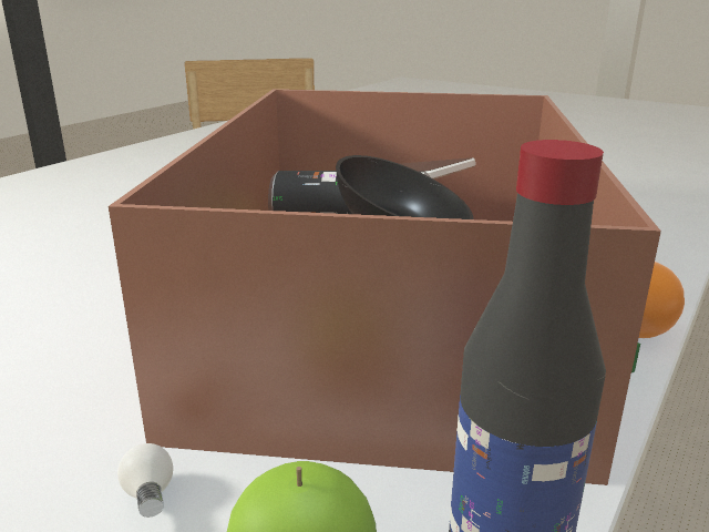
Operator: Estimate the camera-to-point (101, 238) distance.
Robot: Around 77.7 centimeters
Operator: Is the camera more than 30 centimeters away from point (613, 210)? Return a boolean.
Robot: True
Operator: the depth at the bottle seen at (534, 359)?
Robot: Around 25.8 centimeters
